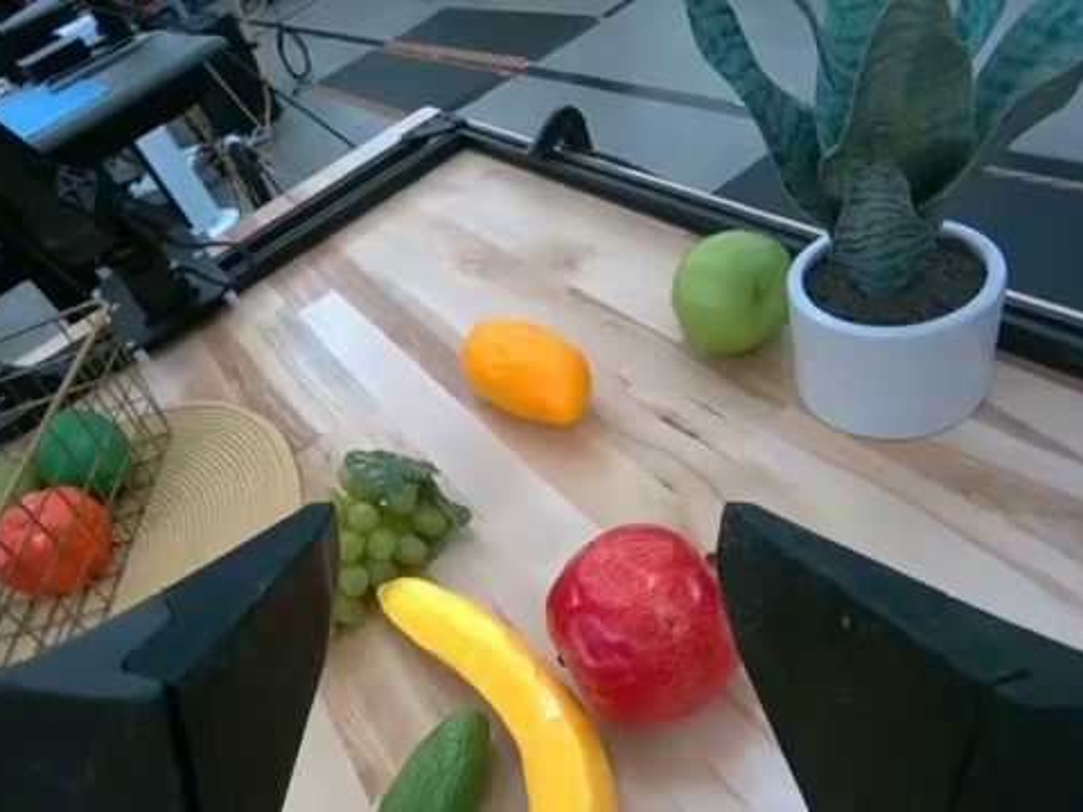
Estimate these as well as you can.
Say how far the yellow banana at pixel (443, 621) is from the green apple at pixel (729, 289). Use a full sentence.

In the real scene, the yellow banana at pixel (443, 621) and the green apple at pixel (729, 289) are separated by 24.7 centimeters, point to point.

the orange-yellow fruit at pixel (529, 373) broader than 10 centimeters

No

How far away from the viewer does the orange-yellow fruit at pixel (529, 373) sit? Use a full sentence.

Measured from the camera, the orange-yellow fruit at pixel (529, 373) is 44.8 centimeters away.

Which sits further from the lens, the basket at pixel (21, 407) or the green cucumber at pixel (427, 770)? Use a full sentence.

Of the green cucumber at pixel (427, 770) and the basket at pixel (21, 407), the more distant from the viewpoint is the basket.

